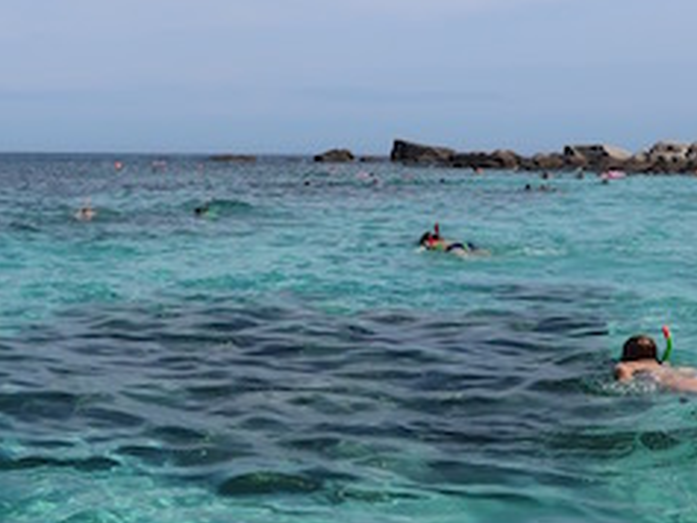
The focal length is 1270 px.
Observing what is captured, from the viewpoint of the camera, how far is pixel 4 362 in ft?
43.2

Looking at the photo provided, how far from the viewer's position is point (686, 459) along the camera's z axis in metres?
9.93

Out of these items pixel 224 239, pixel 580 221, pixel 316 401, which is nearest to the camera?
pixel 316 401

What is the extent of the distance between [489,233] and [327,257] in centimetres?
857

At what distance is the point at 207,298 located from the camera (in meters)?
19.3

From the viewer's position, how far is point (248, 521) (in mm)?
7970

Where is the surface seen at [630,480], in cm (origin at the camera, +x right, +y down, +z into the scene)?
(186, 148, 928)

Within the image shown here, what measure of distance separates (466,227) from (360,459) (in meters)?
27.8

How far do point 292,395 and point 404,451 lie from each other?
7.14 feet

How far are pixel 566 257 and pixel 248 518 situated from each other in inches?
783

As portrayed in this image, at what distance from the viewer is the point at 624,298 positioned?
2025 cm

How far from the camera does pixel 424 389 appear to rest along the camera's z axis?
485 inches

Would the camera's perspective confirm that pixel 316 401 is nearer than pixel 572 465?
No

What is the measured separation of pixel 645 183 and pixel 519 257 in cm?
4543

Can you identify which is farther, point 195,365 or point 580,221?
point 580,221

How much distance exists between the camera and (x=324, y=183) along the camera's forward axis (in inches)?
3035

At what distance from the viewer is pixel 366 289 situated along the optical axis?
814 inches

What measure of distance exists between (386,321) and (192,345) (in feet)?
10.4

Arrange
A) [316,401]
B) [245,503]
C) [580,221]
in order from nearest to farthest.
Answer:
[245,503], [316,401], [580,221]

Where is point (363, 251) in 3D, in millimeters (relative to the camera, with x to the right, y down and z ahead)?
(248, -233, 28363)

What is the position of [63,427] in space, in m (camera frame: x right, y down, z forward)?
(-2.34, 1.37, 10.31)

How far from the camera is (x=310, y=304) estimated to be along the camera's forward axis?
18699 mm

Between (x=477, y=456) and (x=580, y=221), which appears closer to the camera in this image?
(x=477, y=456)
